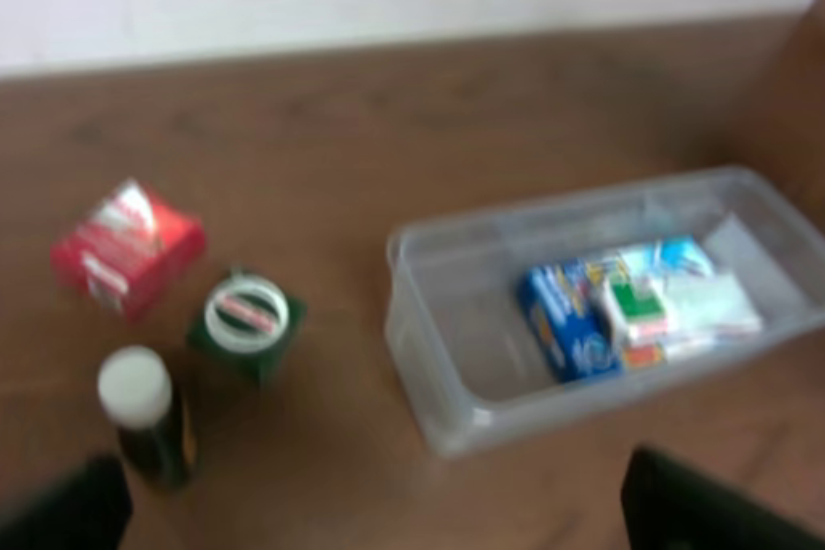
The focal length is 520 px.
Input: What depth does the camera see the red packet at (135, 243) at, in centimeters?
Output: 38 cm.
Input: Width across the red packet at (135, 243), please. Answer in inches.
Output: 3 in.
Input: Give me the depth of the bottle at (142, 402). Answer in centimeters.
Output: 24 cm.
